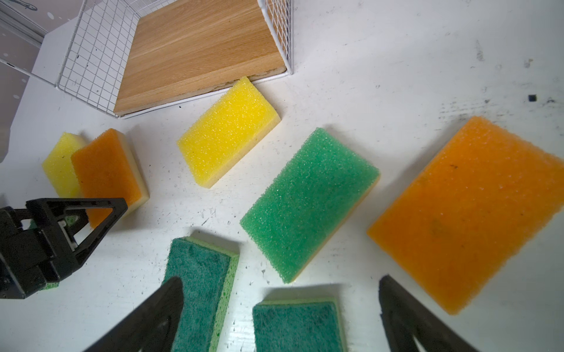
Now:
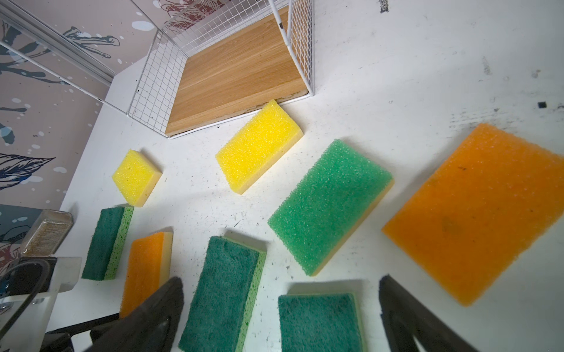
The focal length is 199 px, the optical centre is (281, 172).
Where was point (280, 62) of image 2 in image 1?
[254, 30]
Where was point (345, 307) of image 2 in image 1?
[326, 318]
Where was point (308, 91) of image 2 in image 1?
[286, 69]
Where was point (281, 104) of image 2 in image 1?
[255, 82]
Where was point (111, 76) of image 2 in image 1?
[41, 34]
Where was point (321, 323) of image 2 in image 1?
[300, 336]
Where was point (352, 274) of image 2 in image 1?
[334, 278]
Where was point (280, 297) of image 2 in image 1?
[255, 308]
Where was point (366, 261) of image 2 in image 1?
[348, 264]
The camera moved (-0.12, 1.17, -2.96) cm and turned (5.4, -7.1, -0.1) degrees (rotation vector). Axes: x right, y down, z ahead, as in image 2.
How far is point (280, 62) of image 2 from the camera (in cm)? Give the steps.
In image 1: (254, 30)
Lens distortion: small, but non-square pixels can throw off triangulation
Estimated depth ≈ 30.2 cm
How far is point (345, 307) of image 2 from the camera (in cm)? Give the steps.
In image 1: (326, 318)
Lens distortion: small, but non-square pixels can throw off triangulation
Estimated depth ≈ 16.1 cm
